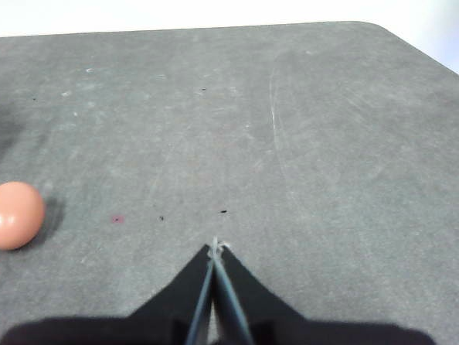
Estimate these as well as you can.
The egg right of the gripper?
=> Nope
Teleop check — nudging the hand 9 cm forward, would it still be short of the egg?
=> Yep
